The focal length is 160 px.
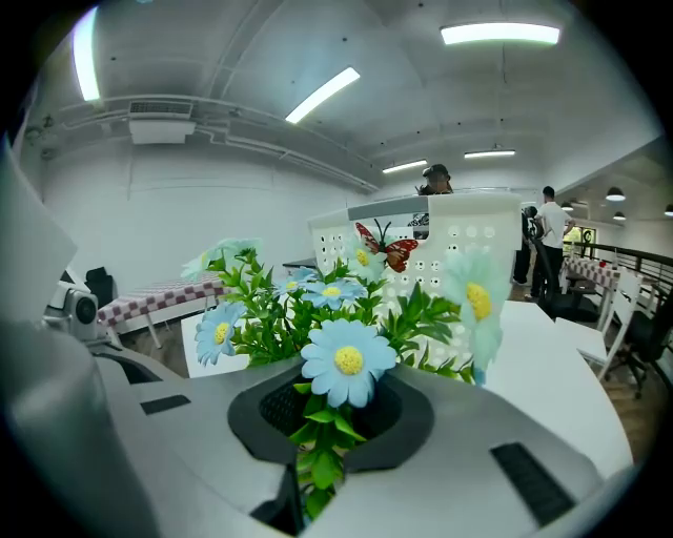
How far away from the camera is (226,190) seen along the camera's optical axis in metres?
2.30

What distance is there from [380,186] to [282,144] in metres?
3.75

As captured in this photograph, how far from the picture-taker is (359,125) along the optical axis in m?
2.94

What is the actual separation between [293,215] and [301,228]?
33.7 cm

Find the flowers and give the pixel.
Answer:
[340,359]

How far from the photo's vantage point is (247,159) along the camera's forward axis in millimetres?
2443

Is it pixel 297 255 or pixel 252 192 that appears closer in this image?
pixel 252 192

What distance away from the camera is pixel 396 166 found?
3.65 meters

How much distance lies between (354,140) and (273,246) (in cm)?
354.3

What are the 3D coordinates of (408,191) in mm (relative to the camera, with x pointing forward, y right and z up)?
(4713, 2380, 2698)

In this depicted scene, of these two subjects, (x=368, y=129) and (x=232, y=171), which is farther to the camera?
(x=368, y=129)

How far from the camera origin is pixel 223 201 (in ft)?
7.55

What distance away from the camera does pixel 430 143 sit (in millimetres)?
3260

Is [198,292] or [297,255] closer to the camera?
[198,292]

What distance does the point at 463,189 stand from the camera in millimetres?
3624

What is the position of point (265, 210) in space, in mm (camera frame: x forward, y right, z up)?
(2899, -1437, 1235)

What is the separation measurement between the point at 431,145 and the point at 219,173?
17.259ft

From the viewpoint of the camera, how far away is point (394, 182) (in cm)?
488.9

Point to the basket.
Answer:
(451, 247)
